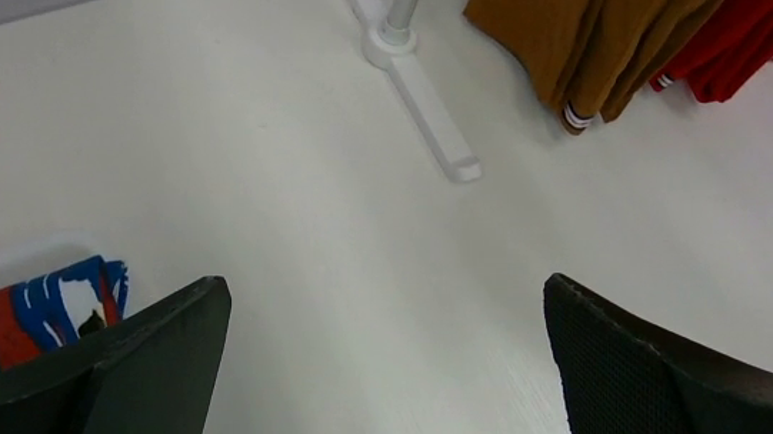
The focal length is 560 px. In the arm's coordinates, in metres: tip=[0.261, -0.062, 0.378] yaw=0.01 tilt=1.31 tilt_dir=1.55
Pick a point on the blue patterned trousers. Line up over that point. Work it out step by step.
Blue patterned trousers: pixel (29, 319)
Spot straight below the gripper: (338, 419)
Error right in the picture: about -0.205 m
Error up in the picture: about 0.045 m
Picture right, in the arm's axes = (cos(yaw), sin(yaw)) = (cos(0.01), sin(0.01)) = (1.000, 0.010)
Picture up, in the arm's axes = (-sin(yaw), cos(yaw)) = (-0.010, 1.000)
Move = error right * picture right + error up * picture up = -0.205 * (1.000, 0.010) + 0.045 * (-0.010, 1.000) = (-0.205, 0.043) m
Target = tip + move = (0.261, -0.062) + (-0.205, 0.043) = (0.056, -0.019) m
Distance to move = sqrt((-0.205)^2 + 0.043^2) = 0.209 m
Lined up before moving (within 0.02 m)? 0.209 >= 0.02, so no
